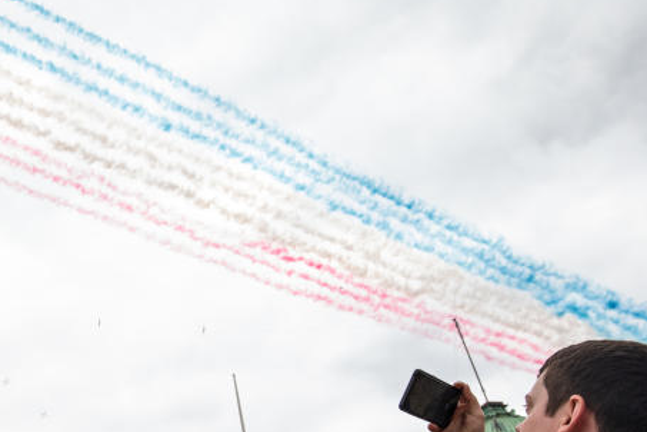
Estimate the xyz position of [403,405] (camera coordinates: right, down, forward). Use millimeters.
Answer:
(364, 909, 3067)

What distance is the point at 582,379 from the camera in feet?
7.24

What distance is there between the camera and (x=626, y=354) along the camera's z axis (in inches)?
87.4

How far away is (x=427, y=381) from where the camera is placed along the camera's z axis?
3072mm

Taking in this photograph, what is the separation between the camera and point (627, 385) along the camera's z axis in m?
2.13

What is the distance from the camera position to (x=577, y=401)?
2157 millimetres

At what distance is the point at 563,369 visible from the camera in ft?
7.48

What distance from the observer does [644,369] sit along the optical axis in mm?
2157

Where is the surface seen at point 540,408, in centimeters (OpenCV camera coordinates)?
(71, 66, 227)

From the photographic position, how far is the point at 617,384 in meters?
2.15

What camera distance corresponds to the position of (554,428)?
2187 mm
